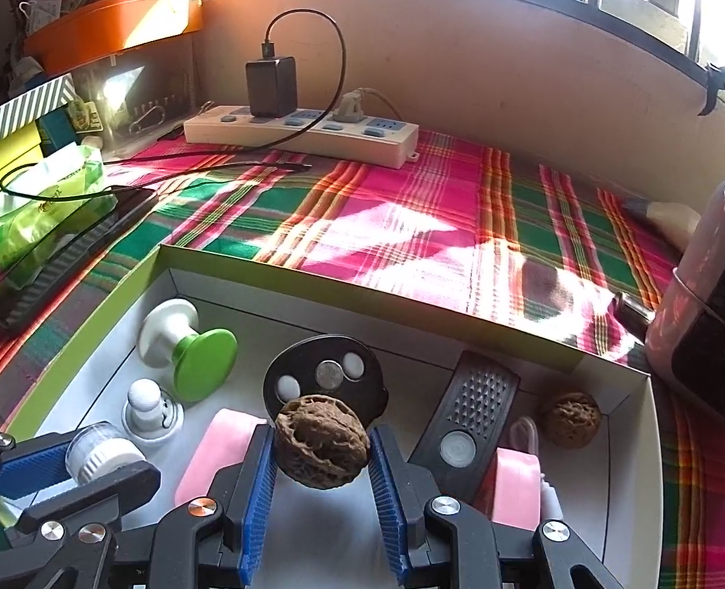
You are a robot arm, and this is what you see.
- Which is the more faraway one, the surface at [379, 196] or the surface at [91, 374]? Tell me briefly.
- The surface at [379, 196], it's more distant.
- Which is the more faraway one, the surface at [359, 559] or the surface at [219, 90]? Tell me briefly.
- The surface at [219, 90], it's more distant.
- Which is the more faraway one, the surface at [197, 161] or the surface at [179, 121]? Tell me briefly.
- The surface at [179, 121], it's more distant.
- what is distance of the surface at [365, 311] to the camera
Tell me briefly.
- I'd estimate 15.9 centimetres.
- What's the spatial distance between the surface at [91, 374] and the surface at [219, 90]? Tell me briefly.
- I get 50.9 centimetres.
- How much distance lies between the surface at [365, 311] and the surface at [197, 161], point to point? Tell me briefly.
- Around 28.1 centimetres, point to point.
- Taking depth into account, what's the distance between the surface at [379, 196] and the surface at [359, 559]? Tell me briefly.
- The distance is about 24.5 centimetres.
